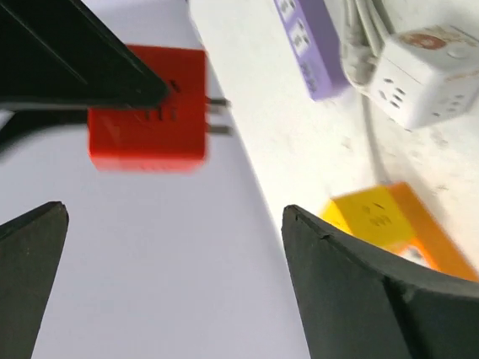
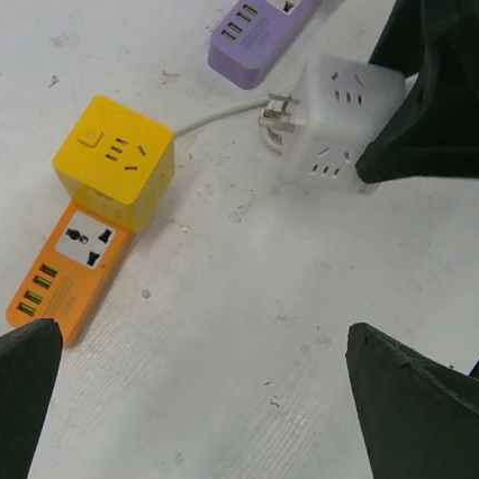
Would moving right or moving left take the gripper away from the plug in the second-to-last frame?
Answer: Left.
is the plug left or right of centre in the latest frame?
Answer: Left.
